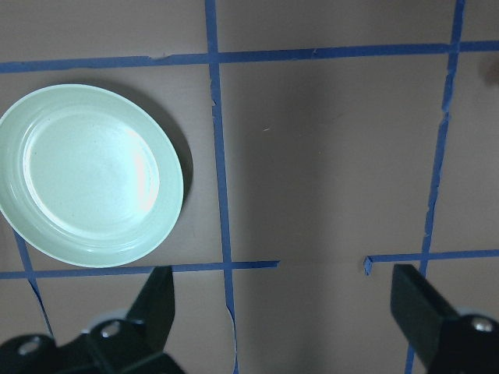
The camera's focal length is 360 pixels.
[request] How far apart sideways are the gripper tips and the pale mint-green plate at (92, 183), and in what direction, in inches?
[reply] That's 7.6 inches to the left.
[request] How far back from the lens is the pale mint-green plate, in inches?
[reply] Approximately 15.6 inches.
